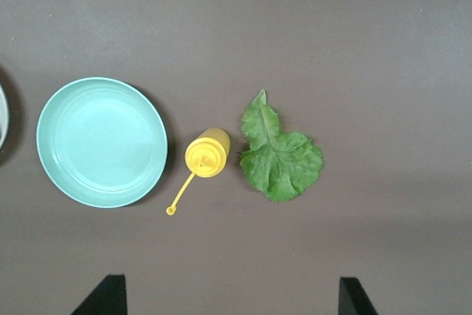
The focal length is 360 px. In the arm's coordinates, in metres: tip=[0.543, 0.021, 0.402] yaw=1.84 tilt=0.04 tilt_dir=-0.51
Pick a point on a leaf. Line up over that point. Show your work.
Leaf: at (281, 163)
Spot straight below the gripper: (257, 156)
Offset right in the picture ~ 0.036 m
Offset up in the picture ~ -0.012 m
Picture right, in the arm's axes = (cos(yaw), sin(yaw)) = (cos(1.84), sin(1.84)) = (-0.266, 0.964)
Picture up, in the arm's axes = (-sin(yaw), cos(yaw)) = (-0.964, -0.266)
Move = offset right * picture right + offset up * picture up = 0.036 * (-0.266, 0.964) + (-0.012) * (-0.964, -0.266) = (0.002, 0.038) m
New position = tip + move = (0.543, 0.021) + (0.002, 0.038) = (0.545, 0.059) m
Distance to move = sqrt(0.002**2 + 0.038**2) = 0.038 m
Already lined up (within 0.02 m)? 0.038 >= 0.02, so no
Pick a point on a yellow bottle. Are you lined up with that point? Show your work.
Yellow bottle: at (206, 154)
Spot straight below the gripper: (257, 156)
Offset right in the picture ~ -0.054 m
Offset up in the picture ~ 0.023 m
Picture right, in the arm's axes = (cos(yaw), sin(yaw)) = (cos(1.84), sin(1.84)) = (-0.266, 0.964)
Picture up, in the arm's axes = (-sin(yaw), cos(yaw)) = (-0.964, -0.266)
Move = offset right * picture right + offset up * picture up = -0.054 * (-0.266, 0.964) + 0.023 * (-0.964, -0.266) = (-0.008, -0.058) m
New position = tip + move = (0.543, 0.021) + (-0.008, -0.058) = (0.535, -0.037) m
Distance to move = sqrt((-0.008)**2 + (-0.058)**2) = 0.059 m
Lined up (within 0.02 m)? 0.059 >= 0.02, so no
